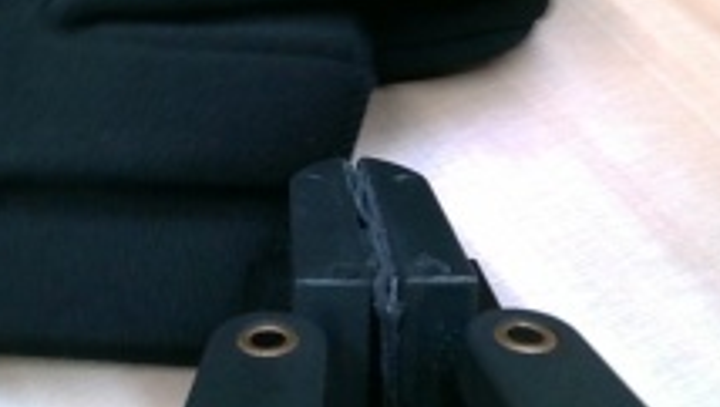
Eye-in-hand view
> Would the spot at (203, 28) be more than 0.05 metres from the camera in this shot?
Yes.
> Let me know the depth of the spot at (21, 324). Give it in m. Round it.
0.09 metres.
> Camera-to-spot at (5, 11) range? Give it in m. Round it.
0.11 metres.
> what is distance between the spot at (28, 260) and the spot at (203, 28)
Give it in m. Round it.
0.04 metres.
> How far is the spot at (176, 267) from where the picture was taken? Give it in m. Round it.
0.09 metres.
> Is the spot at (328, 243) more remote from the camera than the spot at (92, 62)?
No.
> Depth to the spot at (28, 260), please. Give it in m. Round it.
0.09 metres.
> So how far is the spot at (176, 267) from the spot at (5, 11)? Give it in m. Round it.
0.05 metres.
